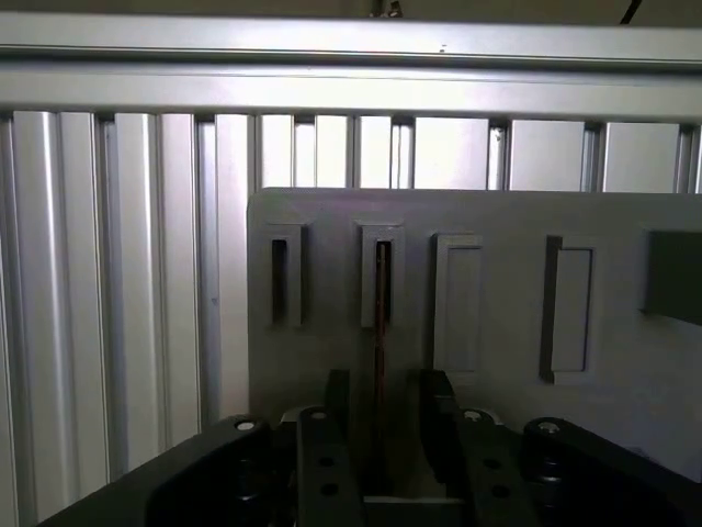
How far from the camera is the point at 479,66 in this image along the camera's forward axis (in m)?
0.17

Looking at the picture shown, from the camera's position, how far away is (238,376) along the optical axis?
18.2cm

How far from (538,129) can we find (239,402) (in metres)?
0.17

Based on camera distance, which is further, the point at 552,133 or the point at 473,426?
the point at 552,133

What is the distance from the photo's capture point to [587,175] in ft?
0.58

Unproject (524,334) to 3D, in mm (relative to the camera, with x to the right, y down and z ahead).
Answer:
(70, 27, 174)

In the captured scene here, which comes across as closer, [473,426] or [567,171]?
[473,426]

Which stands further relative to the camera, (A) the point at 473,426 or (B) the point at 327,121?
(B) the point at 327,121

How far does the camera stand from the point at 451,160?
17.5cm

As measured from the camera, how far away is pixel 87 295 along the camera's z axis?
0.586 ft

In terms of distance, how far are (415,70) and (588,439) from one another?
0.468 feet

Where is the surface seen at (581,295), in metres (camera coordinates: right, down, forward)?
(0.089, 0.011, 0.167)

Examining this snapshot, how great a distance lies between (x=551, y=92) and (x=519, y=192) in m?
0.04

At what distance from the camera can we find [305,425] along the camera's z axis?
0.11m

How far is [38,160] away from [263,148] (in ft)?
0.30

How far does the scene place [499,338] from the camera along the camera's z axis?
17.4 centimetres

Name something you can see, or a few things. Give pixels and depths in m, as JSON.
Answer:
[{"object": "grey plastic tray", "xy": [495, 224], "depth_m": 0.169}]

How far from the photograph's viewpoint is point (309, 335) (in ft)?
0.57
